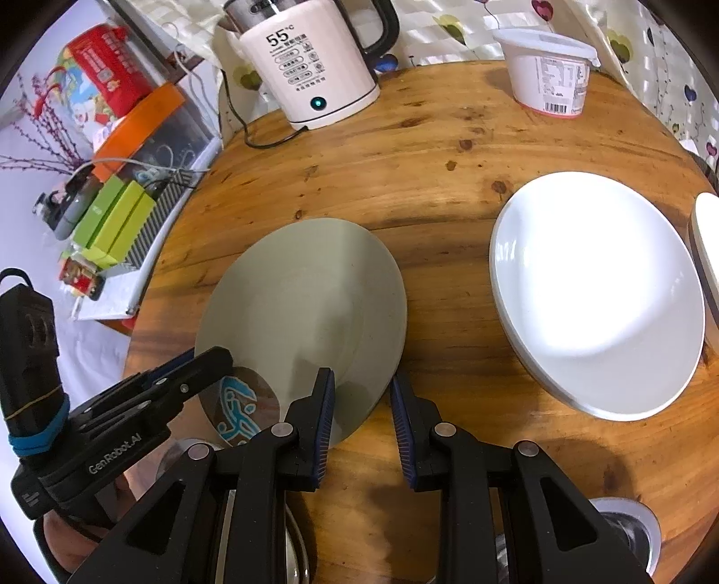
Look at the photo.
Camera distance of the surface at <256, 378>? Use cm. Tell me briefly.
15.4 cm.
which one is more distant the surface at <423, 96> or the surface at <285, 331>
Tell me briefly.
The surface at <423, 96> is further.
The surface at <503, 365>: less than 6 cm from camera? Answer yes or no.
No
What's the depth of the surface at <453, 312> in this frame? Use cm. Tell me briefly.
Estimated at 15.2 cm.
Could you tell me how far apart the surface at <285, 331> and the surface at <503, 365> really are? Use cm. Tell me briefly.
About 12.6 cm apart.
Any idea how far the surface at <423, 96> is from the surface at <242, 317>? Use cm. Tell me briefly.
It comes to 33.3 cm.
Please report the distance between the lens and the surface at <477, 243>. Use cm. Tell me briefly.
About 16.4 cm.
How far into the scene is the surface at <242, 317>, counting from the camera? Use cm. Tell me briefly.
That's 17.6 cm.
